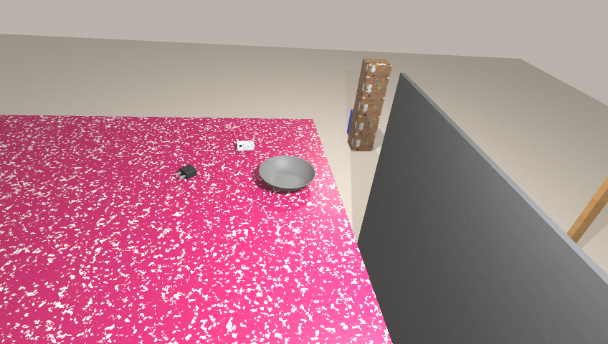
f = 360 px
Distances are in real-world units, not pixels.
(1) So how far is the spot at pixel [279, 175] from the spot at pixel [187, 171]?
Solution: 29.2 cm
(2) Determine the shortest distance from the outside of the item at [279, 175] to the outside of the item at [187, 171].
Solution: 19.9 cm
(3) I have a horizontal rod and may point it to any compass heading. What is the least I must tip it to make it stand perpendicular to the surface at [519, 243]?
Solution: 0 deg
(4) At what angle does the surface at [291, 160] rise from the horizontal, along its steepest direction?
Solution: 53 deg
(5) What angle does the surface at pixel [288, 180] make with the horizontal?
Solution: 0 deg
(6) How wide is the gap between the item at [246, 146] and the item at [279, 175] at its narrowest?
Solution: 12.7 cm
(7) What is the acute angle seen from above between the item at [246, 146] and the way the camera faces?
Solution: 71 deg
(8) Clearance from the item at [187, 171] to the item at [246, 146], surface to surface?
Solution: 19.1 cm
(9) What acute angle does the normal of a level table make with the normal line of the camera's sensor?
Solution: 55 deg
